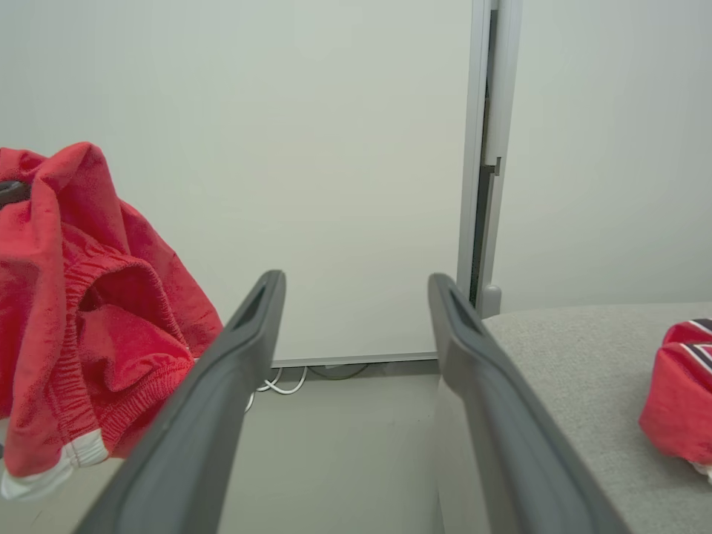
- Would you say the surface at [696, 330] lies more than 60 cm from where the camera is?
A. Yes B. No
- B
